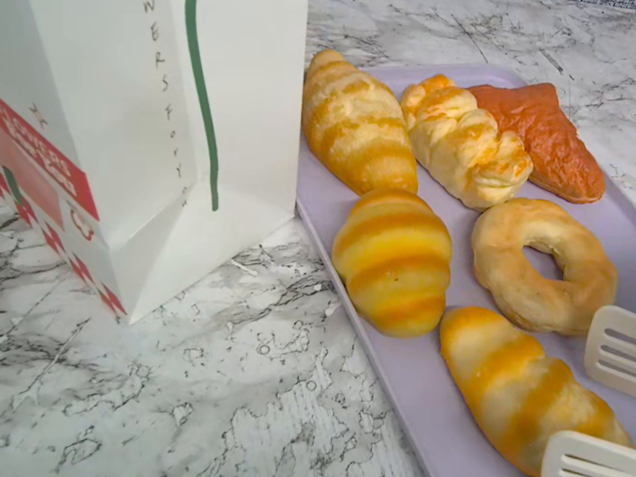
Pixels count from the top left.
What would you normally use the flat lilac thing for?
Holding or carrying items
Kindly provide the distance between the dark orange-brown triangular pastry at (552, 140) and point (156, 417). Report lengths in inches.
My estimate is 12.3 inches.
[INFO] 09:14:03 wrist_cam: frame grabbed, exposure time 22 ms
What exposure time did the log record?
22 ms
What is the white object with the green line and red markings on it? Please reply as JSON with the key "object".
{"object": "paper bag"}
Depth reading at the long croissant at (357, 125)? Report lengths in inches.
12.9 inches from the camera.
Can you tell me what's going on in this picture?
Several breads and pastries, including a ring-shaped one, lie on a pale purple tray beside a white paper bag on a marble-patterned surface.
